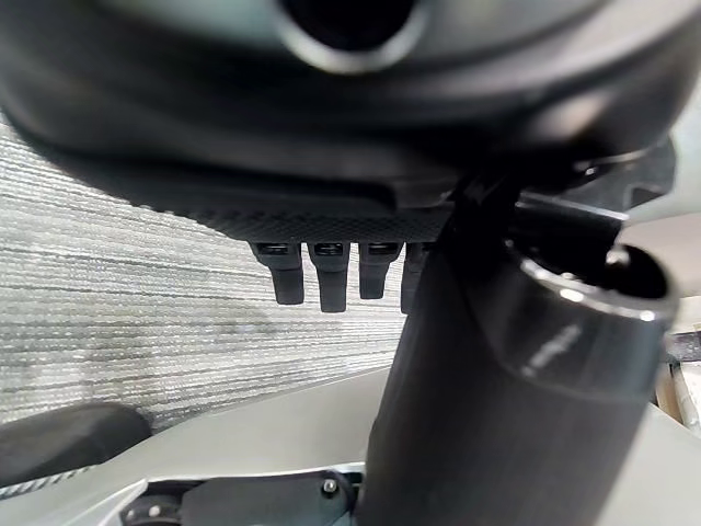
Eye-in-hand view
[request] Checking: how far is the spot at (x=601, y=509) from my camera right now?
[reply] About 7.1 centimetres
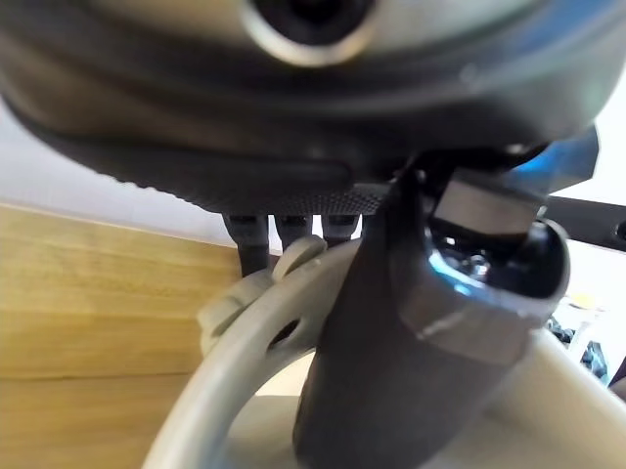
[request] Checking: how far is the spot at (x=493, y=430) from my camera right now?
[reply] About 7.9 centimetres
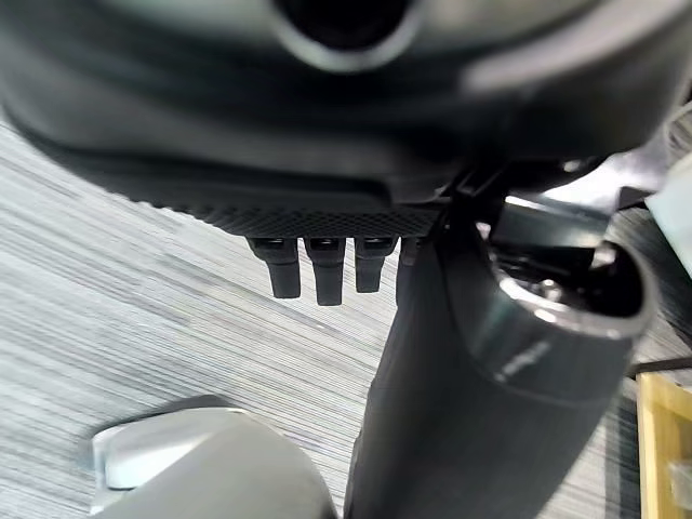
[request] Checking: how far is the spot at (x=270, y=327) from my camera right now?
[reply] About 56.7 centimetres
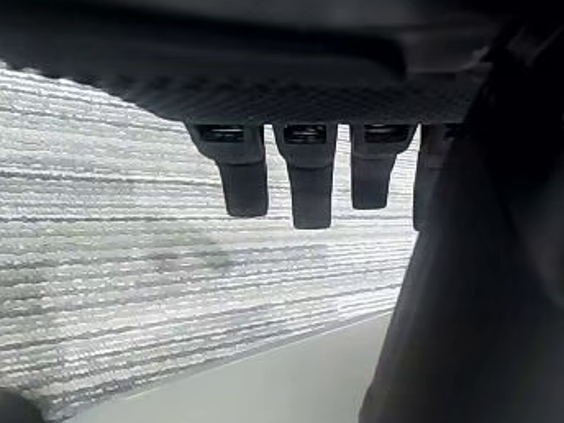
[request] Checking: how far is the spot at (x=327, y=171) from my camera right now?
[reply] About 15.1 centimetres
